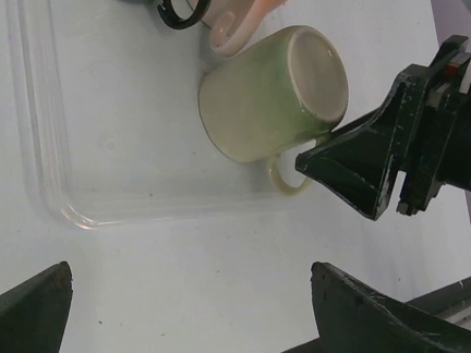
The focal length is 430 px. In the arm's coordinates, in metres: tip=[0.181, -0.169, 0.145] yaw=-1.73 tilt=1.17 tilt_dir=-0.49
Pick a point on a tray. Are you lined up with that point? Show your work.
Tray: pixel (44, 121)
Where the gripper would land, going straight down: (53, 284)
Gap right in the picture ≈ -0.012 m
Gap up in the picture ≈ 0.102 m
Picture right, in the arm's axes = (cos(yaw), sin(yaw)) = (cos(-1.73), sin(-1.73)) = (-0.159, -0.987)
Picture up, in the arm's axes = (-sin(yaw), cos(yaw)) = (0.987, -0.159)
Move = gap right · picture right + gap up · picture up = -0.012 · (-0.159, -0.987) + 0.102 · (0.987, -0.159) = (0.103, -0.004) m
Goal = tip + move = (0.181, -0.169) + (0.103, -0.004) = (0.284, -0.173) m
Length of the move = √(0.103² + (-0.004)²) = 0.103 m
Lined up (within 0.02 m)? 0.103 ≥ 0.02, so no
